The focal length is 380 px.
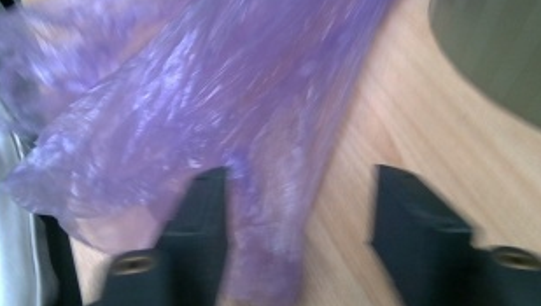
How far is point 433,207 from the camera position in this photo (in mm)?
75

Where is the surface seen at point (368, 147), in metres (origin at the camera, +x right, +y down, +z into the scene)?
(0.038, -0.002, 0.148)

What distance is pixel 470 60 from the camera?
164mm

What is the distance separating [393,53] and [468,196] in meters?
0.077

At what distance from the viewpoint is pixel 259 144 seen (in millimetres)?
138

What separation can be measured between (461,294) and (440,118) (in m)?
0.100

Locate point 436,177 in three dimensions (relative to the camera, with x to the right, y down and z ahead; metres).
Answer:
(0.061, 0.009, 0.140)

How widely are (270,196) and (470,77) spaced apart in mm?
110

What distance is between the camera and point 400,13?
197mm

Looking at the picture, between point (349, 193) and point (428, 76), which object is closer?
point (349, 193)

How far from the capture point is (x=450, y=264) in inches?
2.72

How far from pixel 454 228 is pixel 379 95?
0.104 meters

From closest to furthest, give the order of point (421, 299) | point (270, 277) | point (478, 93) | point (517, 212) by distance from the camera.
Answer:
point (421, 299), point (270, 277), point (517, 212), point (478, 93)

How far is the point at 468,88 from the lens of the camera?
0.165m

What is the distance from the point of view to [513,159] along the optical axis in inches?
5.70

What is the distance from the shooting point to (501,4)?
0.461 feet

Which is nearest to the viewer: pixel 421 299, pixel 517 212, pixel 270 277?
pixel 421 299

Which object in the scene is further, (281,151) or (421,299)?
(281,151)

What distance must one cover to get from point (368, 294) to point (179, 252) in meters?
0.072

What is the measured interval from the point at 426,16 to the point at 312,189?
125 millimetres

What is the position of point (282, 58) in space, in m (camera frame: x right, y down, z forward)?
(0.005, -0.041, 0.169)

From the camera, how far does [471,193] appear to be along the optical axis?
137 millimetres
